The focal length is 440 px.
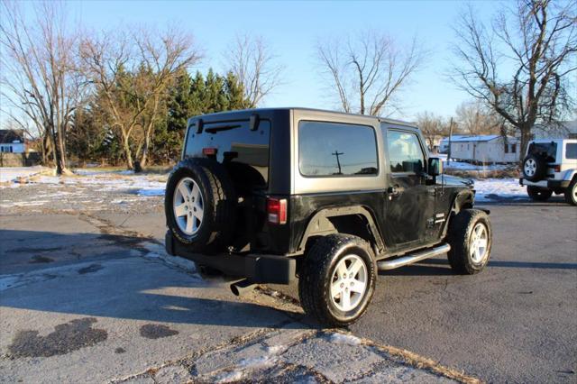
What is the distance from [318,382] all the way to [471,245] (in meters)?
3.61

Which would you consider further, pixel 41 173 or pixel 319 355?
pixel 41 173

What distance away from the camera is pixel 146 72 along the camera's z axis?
3809cm

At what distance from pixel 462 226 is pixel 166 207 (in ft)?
12.2

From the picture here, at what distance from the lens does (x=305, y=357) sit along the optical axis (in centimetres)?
340

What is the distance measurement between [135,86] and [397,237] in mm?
36925

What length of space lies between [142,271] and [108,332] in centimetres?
199

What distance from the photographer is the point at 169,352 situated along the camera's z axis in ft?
11.5

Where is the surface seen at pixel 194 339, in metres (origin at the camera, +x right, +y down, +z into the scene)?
(-0.80, 1.26, 3.77)

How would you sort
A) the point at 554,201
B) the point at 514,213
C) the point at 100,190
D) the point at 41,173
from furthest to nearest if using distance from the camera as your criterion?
the point at 41,173 > the point at 100,190 > the point at 554,201 > the point at 514,213

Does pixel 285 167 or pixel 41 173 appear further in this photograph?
pixel 41 173

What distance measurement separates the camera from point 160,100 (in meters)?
40.1

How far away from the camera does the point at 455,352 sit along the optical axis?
3.52 m

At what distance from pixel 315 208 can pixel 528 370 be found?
2047 millimetres

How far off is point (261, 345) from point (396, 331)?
4.06 ft

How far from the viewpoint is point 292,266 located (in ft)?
12.3

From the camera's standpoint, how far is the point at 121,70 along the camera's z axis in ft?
122

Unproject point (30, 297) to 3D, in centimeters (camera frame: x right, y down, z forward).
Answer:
(-282, 115, 482)

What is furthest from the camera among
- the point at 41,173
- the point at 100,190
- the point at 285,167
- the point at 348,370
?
the point at 41,173

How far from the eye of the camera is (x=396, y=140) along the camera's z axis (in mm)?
5078

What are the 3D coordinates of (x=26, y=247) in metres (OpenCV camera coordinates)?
(-4.36, 0.92, 7.34)

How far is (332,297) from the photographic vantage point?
3893 millimetres

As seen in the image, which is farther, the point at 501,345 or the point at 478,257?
the point at 478,257
